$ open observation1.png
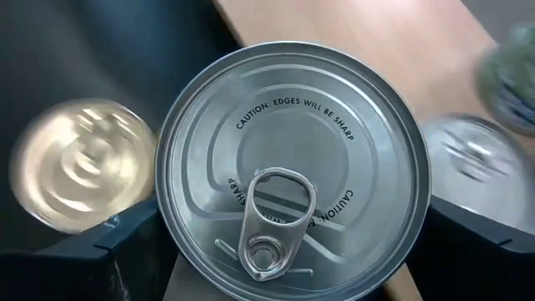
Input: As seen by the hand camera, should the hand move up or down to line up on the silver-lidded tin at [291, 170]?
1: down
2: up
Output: 2
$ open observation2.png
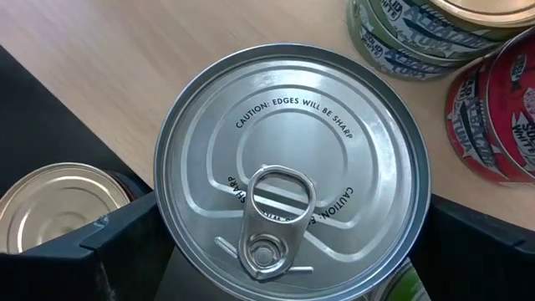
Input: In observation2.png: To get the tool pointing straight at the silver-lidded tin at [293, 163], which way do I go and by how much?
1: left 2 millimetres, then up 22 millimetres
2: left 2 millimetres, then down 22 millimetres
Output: 1
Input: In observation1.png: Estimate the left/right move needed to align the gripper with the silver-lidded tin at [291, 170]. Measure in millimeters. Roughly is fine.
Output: left 3 millimetres
